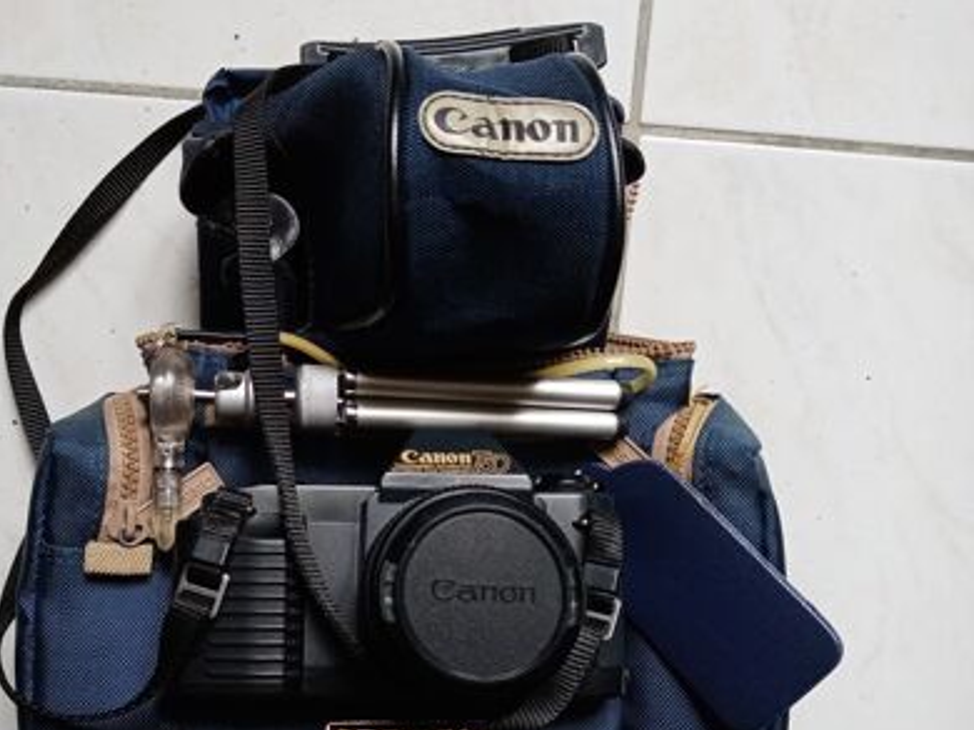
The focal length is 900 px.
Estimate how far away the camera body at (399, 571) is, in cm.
29.7
